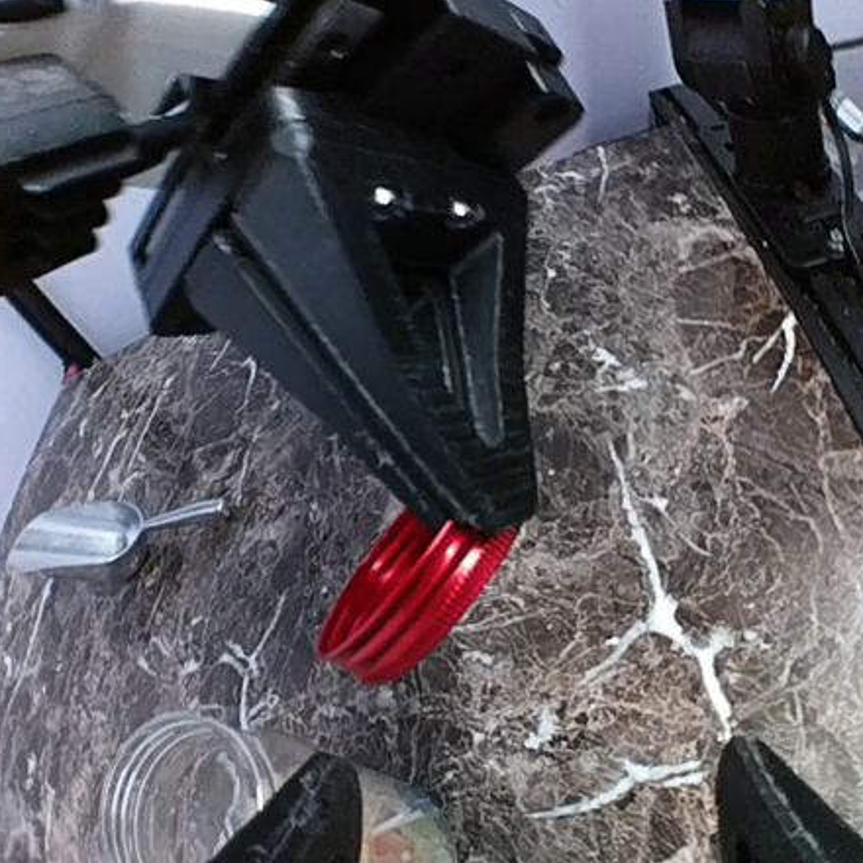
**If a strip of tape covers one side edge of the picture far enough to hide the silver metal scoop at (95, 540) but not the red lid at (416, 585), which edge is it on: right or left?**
left

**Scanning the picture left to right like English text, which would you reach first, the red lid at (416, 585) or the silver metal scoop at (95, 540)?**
the silver metal scoop

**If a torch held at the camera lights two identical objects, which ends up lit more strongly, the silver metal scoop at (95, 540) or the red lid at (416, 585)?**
the red lid

